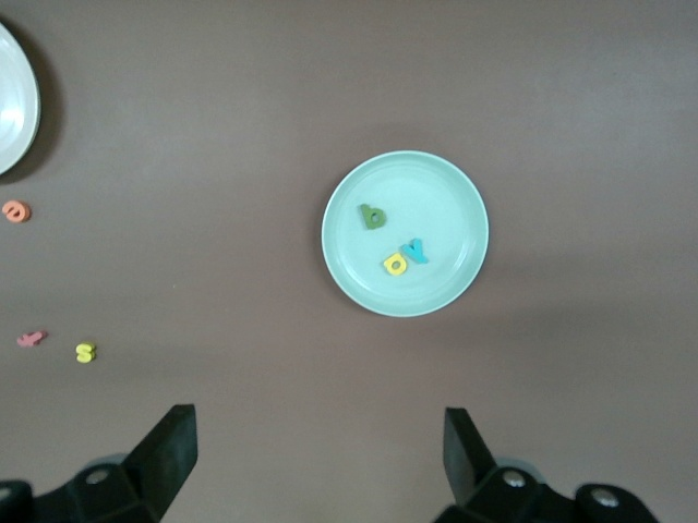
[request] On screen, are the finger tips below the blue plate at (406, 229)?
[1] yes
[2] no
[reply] 1
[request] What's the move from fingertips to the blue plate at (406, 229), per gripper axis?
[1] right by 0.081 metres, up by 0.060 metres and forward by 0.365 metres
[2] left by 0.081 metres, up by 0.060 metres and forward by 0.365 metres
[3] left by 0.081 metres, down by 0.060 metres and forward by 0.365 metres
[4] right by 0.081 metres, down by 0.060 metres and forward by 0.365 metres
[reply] 1
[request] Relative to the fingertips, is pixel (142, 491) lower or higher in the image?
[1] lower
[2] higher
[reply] 1
